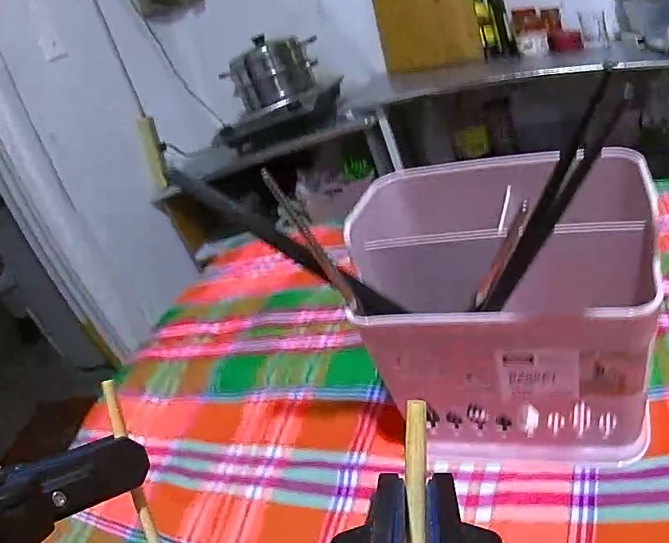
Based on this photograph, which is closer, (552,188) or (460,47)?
(552,188)

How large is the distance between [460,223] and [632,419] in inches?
5.69

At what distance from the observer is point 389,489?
0.103m

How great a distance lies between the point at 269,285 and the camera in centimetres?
55.1

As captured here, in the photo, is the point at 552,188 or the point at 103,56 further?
the point at 103,56

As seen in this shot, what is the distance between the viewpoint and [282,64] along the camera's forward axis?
1335 mm

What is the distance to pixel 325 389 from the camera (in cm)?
35.1

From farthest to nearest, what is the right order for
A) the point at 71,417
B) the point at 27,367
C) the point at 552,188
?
the point at 27,367 → the point at 71,417 → the point at 552,188

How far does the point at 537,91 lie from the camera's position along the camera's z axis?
1348 mm

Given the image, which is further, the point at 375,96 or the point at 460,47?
the point at 460,47

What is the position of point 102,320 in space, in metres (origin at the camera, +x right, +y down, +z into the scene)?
(-0.706, 0.119, 1.366)

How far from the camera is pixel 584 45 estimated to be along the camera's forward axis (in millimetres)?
1236

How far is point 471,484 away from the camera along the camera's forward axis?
0.244 metres

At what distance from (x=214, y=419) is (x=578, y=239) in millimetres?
302

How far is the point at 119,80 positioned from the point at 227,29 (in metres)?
0.455

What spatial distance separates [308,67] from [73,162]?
71.5cm

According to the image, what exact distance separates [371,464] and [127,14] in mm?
1650

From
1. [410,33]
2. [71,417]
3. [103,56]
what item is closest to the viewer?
[103,56]

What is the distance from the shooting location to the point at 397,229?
0.927ft

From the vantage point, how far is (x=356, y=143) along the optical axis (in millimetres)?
1312

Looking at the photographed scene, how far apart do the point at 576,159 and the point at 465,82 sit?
1091mm

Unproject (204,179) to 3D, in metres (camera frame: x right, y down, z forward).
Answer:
(-0.381, -0.278, 1.391)

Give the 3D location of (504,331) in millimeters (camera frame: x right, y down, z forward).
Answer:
(71, 24, 197)
